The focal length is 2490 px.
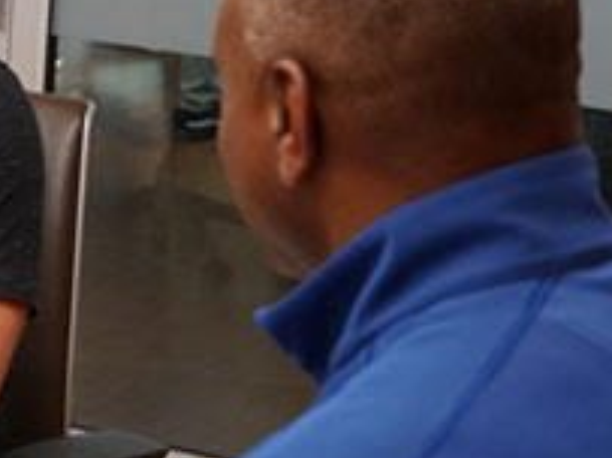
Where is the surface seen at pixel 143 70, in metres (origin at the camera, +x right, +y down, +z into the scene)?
(-0.29, -0.29, 4.50)

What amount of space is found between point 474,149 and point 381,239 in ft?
0.21

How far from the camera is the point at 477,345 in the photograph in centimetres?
118

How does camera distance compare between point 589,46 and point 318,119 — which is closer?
point 318,119

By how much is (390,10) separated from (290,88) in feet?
0.22

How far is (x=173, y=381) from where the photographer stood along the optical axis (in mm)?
4570

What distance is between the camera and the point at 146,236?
15.0 feet

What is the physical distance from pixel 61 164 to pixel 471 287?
1474 millimetres

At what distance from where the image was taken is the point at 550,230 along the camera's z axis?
48.3 inches

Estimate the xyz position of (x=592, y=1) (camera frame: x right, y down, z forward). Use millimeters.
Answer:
(461, -367, 4068)

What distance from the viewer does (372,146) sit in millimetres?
1219

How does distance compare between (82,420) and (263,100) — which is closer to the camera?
(263,100)

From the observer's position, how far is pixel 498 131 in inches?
48.1

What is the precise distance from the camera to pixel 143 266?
458 cm

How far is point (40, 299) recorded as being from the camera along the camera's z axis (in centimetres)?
261

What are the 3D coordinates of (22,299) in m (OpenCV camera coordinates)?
(-0.28, 0.07, 2.47)

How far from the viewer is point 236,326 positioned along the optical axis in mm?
4502

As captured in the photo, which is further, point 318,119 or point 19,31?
point 19,31

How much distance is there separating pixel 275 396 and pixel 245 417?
0.23 ft

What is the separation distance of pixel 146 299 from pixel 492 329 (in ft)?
11.2

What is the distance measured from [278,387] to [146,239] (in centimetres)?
37
